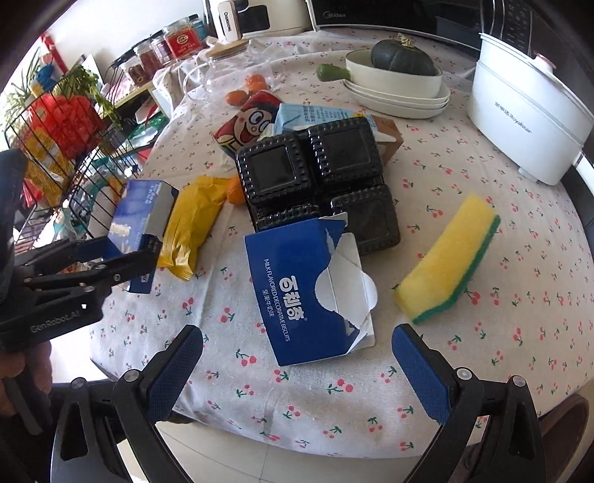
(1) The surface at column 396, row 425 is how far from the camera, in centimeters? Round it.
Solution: It's 12 centimeters away.
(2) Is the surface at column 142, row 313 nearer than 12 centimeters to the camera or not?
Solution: no
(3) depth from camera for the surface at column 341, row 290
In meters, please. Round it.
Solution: The depth is 0.14 meters.
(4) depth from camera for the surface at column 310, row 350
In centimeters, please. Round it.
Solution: Somewhere near 14 centimeters.
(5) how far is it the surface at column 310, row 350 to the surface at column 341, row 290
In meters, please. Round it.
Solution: About 0.04 meters apart.
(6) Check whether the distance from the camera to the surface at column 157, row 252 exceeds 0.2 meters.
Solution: no
